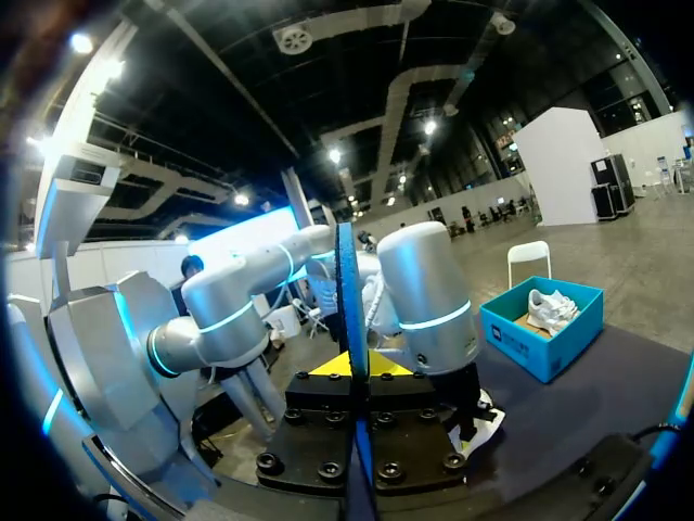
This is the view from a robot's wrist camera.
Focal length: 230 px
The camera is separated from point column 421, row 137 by 670 centimetres.
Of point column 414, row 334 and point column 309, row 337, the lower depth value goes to point column 414, row 334.
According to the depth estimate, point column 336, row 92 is 403 centimetres from the camera.
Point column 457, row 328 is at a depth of 25 centimetres.
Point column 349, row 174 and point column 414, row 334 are 732 centimetres apart.
